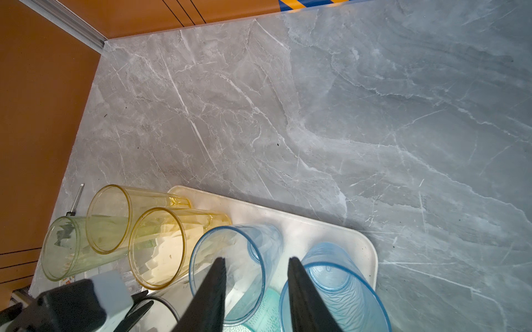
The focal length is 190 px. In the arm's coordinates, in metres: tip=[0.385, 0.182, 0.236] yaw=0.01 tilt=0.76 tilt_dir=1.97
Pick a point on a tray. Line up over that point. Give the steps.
Tray: at (305, 232)
Spot straight below the gripper: (304, 225)
Error right in the image ≈ 0.001 m
Error up in the image ≈ -0.010 m
Image right, in the arm's axes = (cos(yaw), sin(yaw)) = (cos(0.01), sin(0.01)) = (1.000, 0.010)
Image up, in the arm's axes = (-sin(yaw), cos(yaw)) = (-0.010, 1.000)
Move = error right · image right + error up · image up = 0.001 · (1.000, 0.010) + (-0.010) · (-0.010, 1.000) = (0.001, -0.010) m
Goal = tip + move = (0.385, 0.182) + (0.001, -0.010) = (0.386, 0.172) m
Distance to move = √(0.001² + (-0.010)²) = 0.010 m
Lined up before moving (within 0.02 m)? 0.010 < 0.02, so yes
